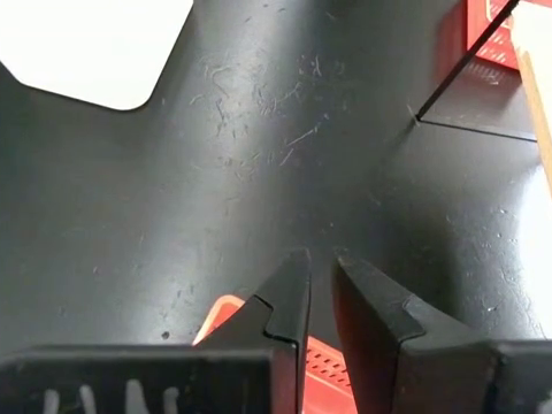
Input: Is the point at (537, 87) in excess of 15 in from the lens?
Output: No.
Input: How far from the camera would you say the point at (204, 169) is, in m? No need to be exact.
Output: 0.34 m.
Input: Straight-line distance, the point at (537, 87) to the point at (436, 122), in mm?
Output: 163 mm.
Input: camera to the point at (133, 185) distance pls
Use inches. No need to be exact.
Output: 13 in.
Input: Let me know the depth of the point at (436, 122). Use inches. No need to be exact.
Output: 16 in.
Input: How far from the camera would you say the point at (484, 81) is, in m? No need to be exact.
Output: 0.45 m.
